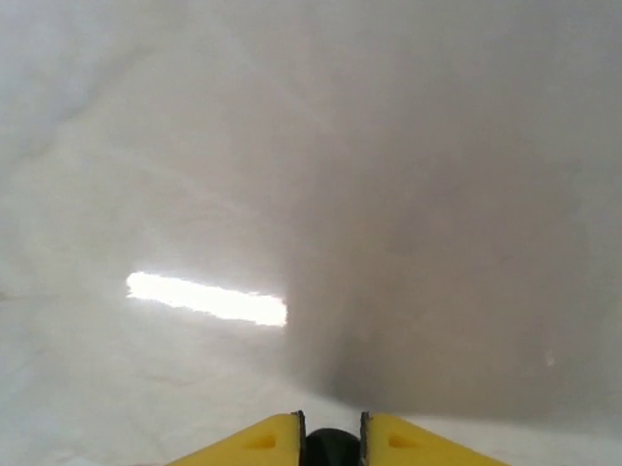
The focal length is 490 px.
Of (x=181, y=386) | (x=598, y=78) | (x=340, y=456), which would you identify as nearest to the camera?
(x=598, y=78)

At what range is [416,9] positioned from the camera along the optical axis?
71 mm

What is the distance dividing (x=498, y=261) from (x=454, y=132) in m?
0.02

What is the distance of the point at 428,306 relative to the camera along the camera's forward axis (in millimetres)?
88

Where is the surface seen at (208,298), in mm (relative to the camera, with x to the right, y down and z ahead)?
(-20, 13, 99)

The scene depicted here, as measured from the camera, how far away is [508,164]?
76mm

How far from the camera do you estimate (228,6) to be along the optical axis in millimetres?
77

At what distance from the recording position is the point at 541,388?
0.09 metres

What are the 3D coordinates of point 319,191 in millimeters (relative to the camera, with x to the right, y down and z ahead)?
(1, -7, 85)

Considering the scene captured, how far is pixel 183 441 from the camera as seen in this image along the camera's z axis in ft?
0.38

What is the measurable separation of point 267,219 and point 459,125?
0.04m

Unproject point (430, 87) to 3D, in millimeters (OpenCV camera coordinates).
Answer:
(18, -22, 75)

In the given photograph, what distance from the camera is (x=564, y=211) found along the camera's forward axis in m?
0.08

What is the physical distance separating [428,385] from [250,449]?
38 millimetres

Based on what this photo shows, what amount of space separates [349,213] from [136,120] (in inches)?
1.60

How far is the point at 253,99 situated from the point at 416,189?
30 mm

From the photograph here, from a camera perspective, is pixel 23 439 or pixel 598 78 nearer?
pixel 598 78

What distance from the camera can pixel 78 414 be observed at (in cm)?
12.1

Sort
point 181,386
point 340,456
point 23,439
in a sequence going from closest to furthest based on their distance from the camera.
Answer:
1. point 340,456
2. point 181,386
3. point 23,439

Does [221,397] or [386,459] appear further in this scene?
[221,397]

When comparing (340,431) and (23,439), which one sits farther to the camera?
(23,439)

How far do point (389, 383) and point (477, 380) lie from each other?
1.7cm

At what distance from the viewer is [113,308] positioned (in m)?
0.10
